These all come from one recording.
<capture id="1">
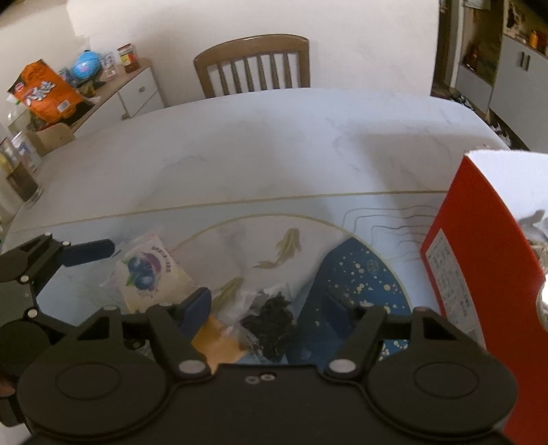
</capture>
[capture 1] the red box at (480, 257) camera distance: 11.8 cm
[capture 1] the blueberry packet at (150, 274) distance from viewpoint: 17.7 cm
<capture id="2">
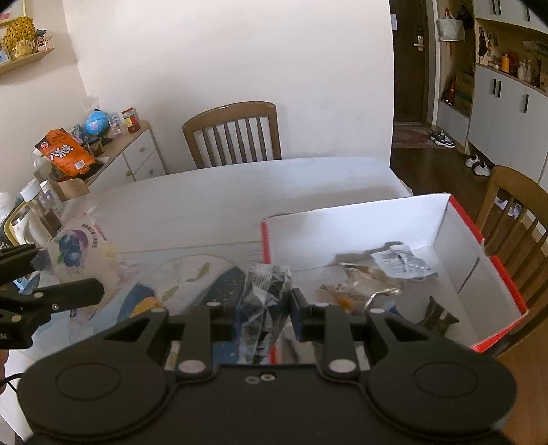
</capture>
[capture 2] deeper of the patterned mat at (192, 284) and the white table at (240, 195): the white table
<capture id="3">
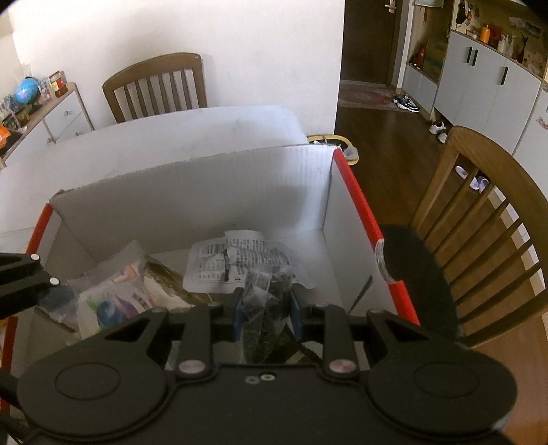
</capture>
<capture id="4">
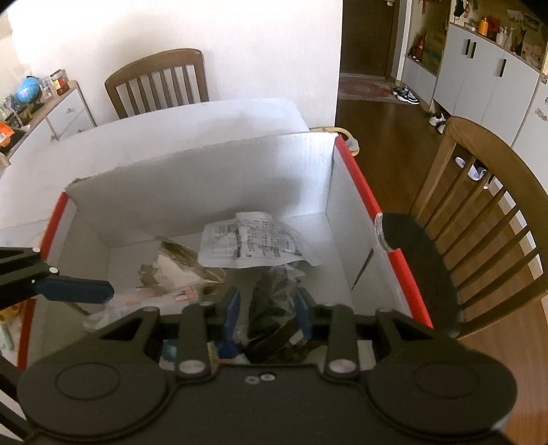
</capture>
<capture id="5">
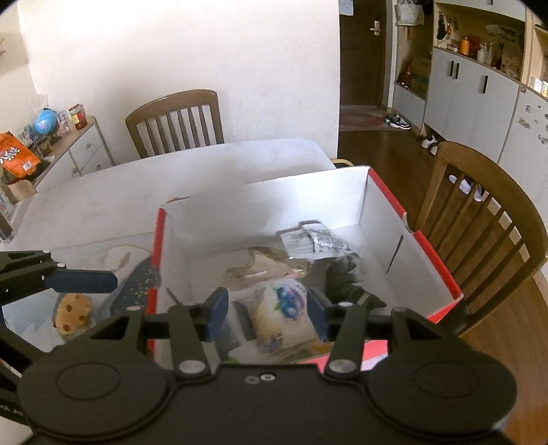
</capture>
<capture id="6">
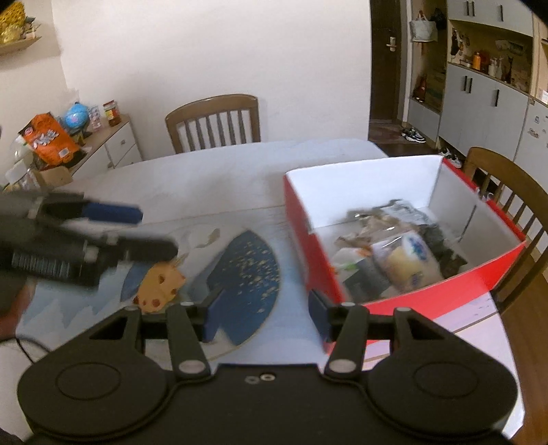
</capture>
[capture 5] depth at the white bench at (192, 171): 54.7 cm
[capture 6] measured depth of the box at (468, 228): 31.0 cm
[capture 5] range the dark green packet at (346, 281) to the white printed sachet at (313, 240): 6.5 cm
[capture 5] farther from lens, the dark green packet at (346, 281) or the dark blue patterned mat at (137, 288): the dark blue patterned mat
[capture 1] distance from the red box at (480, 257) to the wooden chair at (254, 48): 102.4 cm
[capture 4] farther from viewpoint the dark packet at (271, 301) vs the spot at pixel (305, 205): the spot at pixel (305, 205)
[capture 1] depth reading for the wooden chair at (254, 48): 80.3 cm
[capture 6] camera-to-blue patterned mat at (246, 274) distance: 35.1 cm
